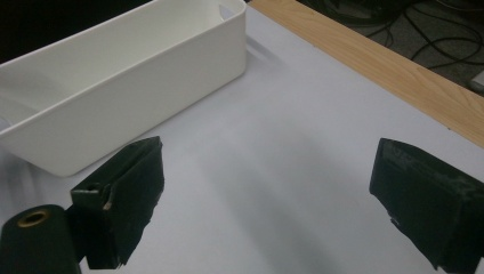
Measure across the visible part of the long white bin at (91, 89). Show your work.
Actual size: about 12.6 cm
Edges: (101, 23), (145, 129)
Apparent size = sqrt((145 - 101)^2 + (129 - 23)^2) = 115 px
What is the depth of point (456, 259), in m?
0.060
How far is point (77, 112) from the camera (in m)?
0.225
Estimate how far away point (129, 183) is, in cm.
6.6
